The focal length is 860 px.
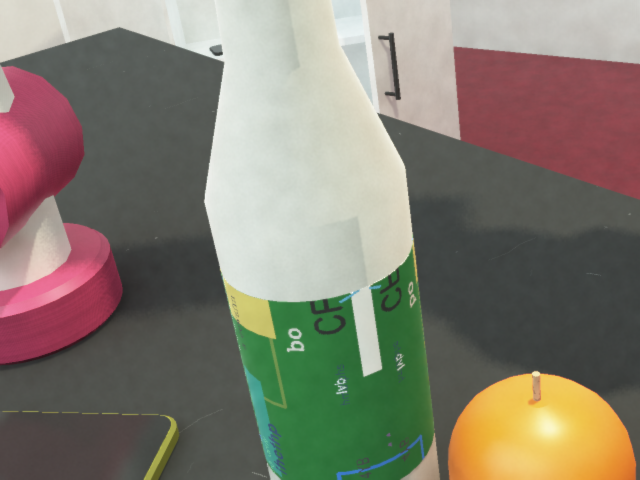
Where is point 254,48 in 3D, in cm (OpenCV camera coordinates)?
(-1.7, -4.9, 22.2)

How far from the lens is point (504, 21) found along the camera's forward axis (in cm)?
339.9

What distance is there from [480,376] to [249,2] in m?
0.222

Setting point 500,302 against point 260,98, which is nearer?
point 260,98

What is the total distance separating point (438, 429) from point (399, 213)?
0.142m

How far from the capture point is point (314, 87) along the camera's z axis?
225mm

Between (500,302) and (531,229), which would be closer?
(500,302)

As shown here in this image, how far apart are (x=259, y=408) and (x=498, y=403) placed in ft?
0.256

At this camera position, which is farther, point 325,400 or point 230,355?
point 230,355

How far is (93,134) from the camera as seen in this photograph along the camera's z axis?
73.9 centimetres

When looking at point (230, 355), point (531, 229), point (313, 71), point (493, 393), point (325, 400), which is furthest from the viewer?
point (531, 229)

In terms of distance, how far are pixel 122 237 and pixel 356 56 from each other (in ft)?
5.525

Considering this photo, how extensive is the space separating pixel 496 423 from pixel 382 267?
0.235 ft

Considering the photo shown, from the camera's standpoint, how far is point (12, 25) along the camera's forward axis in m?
2.631

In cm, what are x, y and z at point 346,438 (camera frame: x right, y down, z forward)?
(0.8, 6.1, 26.5)

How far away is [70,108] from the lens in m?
0.458

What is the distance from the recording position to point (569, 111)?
282.1 cm

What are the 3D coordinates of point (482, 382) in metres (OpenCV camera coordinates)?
(0.071, 0.062, 0.377)

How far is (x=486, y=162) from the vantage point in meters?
0.573

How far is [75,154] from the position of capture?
1.514ft

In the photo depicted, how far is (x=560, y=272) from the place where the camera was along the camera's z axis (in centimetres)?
44.4

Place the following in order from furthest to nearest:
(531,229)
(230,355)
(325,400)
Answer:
1. (531,229)
2. (230,355)
3. (325,400)

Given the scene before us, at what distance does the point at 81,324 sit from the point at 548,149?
2311 mm
